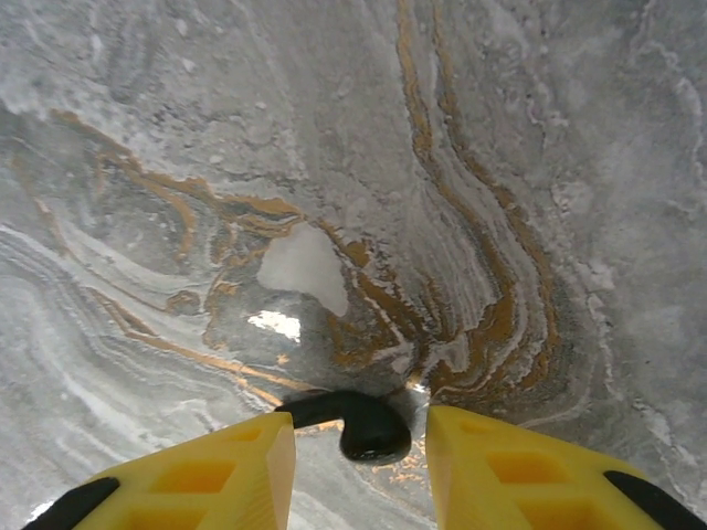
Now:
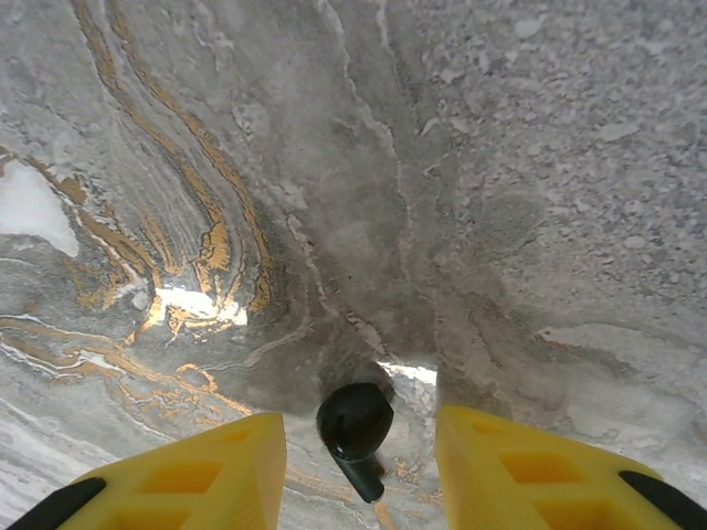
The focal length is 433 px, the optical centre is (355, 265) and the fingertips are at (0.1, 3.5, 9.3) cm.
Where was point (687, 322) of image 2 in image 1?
out of view
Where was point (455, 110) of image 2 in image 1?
out of view
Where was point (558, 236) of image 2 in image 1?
out of view
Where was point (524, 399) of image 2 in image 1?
out of view
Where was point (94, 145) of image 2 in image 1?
[390, 212]
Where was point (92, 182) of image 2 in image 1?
[378, 247]
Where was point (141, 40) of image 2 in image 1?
[467, 116]
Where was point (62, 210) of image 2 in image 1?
[340, 271]
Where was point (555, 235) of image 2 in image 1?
out of view
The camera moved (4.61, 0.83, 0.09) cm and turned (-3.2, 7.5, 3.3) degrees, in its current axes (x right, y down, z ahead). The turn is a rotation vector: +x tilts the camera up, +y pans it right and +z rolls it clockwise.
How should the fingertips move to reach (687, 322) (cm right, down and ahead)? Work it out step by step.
In image 1: out of view, so can't triangulate
Depth by eye ≈ 8.2 cm
Right of the camera = (x − centre x) × depth / focal length = (687 − 355) × 8.2 / 433 = 6.3 cm
Down from the camera = (y − centre y) × depth / focal length = (322 − 265) × 8.2 / 433 = 1.1 cm
From the fingertips = (right, down, depth) − fingertips = (6.3, 1.1, 8.2) − (0.1, 3.5, 9.3) = (6.2, -2.4, -1.1) cm
Between the fingers? no
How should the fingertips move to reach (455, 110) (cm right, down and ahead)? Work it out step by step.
In image 1: out of view, so can't triangulate
Depth by eye ≈ 7.4 cm
Right of the camera = (x − centre x) × depth / focal length = (455 − 355) × 7.4 / 433 = 1.7 cm
Down from the camera = (y − centre y) × depth / focal length = (110 − 265) × 7.4 / 433 = -2.6 cm
From the fingertips = (right, down, depth) − fingertips = (1.7, -2.6, 7.4) − (0.1, 3.5, 9.3) = (1.6, -6.1, -1.9) cm
Between the fingers? no
